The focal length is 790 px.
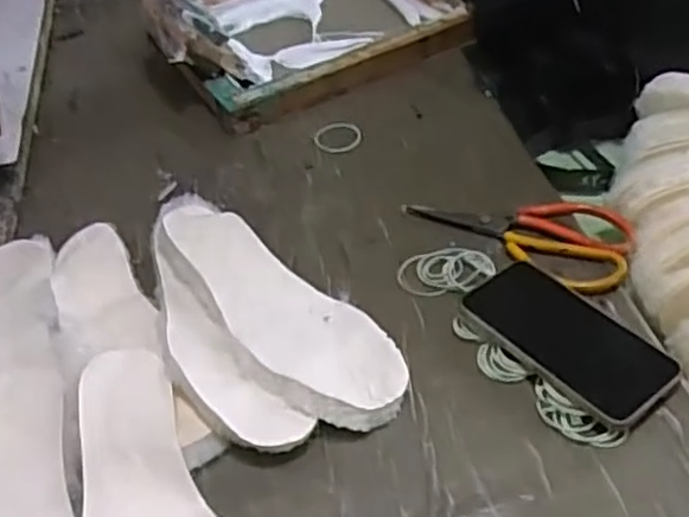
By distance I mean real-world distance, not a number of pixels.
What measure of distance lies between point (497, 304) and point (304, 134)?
326mm

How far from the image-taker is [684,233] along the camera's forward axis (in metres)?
0.62

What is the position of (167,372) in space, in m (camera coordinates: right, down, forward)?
(-0.126, 0.082, 0.569)

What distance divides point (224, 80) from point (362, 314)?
1.240ft

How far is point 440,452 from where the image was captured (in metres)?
0.54

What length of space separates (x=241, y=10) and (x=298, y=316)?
21.90 inches

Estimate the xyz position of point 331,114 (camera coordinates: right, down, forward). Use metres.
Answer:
(-0.014, -0.157, 0.861)

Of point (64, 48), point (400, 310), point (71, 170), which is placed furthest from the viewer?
point (64, 48)

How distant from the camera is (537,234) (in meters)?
0.67

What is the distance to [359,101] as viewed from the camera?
2.845 feet

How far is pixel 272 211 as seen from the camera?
739 mm

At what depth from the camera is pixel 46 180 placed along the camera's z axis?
818mm

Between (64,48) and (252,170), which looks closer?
(252,170)

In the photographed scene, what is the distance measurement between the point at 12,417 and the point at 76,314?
0.371 feet

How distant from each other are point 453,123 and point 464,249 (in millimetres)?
197

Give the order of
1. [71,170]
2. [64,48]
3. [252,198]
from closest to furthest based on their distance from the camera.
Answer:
[252,198]
[71,170]
[64,48]

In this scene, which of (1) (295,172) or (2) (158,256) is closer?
(2) (158,256)

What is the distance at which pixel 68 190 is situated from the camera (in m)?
0.81

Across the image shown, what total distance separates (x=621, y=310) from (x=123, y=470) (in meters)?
0.39

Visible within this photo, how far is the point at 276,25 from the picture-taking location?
1.00 metres

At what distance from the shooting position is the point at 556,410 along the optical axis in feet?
1.79

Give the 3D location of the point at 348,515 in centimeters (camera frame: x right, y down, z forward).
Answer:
(0.2, 16.5, 50.9)
